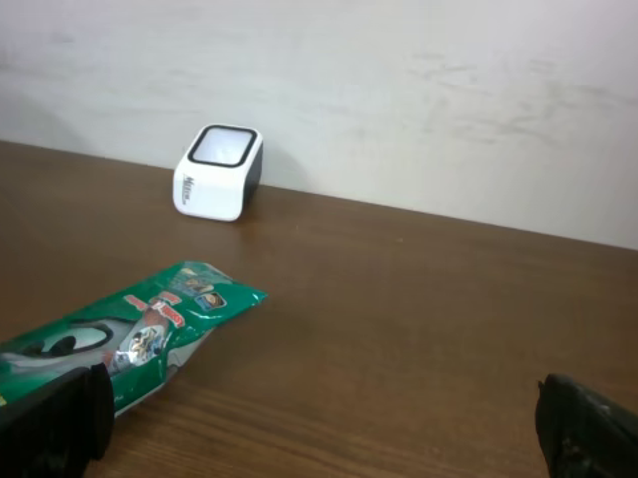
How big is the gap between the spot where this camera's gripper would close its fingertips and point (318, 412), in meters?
0.228

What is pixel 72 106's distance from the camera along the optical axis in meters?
0.678

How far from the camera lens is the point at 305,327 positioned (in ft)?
1.261

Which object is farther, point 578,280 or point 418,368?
point 578,280

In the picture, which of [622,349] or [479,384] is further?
[622,349]

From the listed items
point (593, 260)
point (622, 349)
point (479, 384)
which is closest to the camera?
point (479, 384)

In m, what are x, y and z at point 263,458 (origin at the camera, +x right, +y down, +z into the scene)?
(-0.035, 0.138, 0.269)

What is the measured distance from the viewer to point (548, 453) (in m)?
0.090

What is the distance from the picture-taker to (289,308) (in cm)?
40.5

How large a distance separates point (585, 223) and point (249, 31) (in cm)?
52.1

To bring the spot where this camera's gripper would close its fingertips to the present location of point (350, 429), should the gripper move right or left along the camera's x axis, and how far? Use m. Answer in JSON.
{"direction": "right", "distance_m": 0.023}

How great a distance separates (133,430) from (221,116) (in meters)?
0.468

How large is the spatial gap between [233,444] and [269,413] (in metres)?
0.033

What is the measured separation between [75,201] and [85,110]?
0.201m

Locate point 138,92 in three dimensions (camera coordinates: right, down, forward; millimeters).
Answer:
(-271, -221, 642)

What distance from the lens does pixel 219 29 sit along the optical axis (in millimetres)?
575

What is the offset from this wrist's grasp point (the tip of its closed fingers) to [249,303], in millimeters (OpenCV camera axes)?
(-52, 15, 234)

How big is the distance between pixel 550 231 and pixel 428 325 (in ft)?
1.014

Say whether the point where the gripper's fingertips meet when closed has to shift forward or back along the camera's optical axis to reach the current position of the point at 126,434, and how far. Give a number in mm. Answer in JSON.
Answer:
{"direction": "forward", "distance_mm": 179}

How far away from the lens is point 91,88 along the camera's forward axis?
0.657 metres

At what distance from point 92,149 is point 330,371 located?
0.586 meters

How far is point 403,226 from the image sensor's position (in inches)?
23.10

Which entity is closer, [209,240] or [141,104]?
[209,240]

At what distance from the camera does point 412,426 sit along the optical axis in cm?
30.2

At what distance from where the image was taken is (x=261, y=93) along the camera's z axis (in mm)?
602

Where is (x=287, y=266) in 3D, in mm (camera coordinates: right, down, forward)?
(-34, 30, 472)

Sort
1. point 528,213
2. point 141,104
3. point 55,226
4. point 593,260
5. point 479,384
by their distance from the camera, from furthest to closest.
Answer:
point 141,104 → point 528,213 → point 593,260 → point 55,226 → point 479,384
